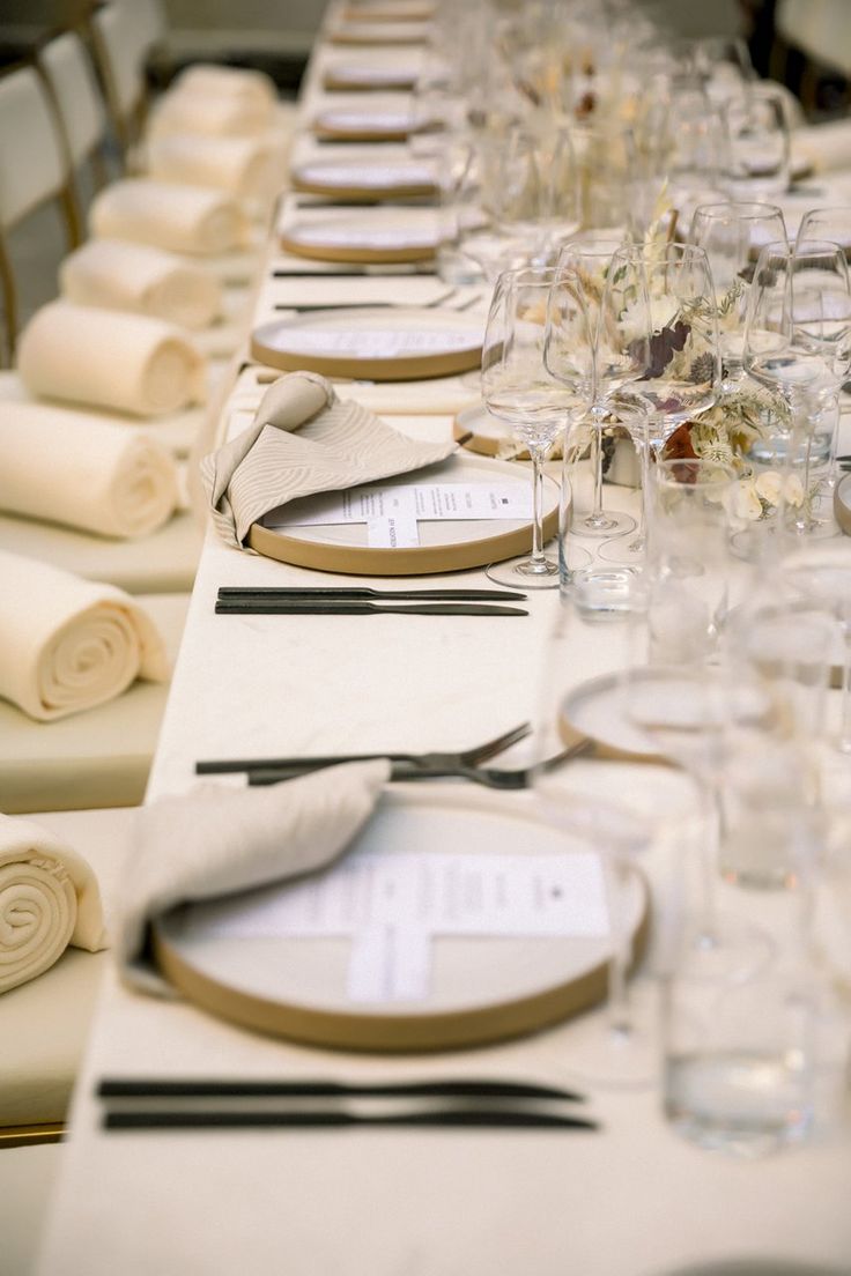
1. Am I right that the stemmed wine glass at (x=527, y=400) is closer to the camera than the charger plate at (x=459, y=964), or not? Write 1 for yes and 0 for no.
0
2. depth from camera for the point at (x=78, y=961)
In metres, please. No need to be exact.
1.78
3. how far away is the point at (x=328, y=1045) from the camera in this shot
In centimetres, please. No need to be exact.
123
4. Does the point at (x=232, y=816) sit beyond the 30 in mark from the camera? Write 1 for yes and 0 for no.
1
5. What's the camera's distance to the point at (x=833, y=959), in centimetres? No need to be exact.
125
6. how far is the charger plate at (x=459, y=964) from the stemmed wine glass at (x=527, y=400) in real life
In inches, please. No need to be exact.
24
